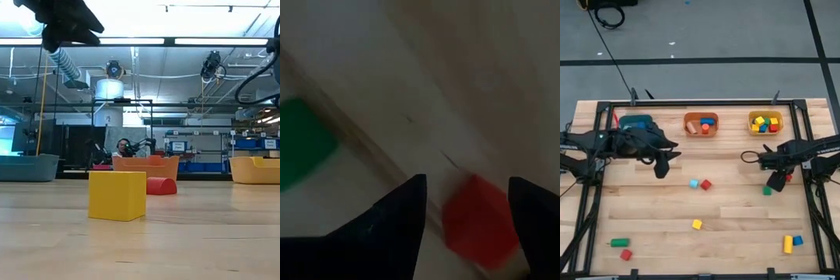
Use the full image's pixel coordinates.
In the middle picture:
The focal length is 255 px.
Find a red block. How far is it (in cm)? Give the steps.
Position in the image: (480, 221)
Opposite edges: (447, 200), (518, 248)
Span in the image = sqrt((518 - 447)**2 + (248 - 200)**2) = 86 px
Actual span ~ 4.4 cm
Depth = focal length * actual span / span in the image = 255 * 4.4 / 86 = 13.0 cm
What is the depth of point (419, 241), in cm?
9.3
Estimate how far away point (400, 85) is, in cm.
11.7
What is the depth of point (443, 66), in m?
0.115
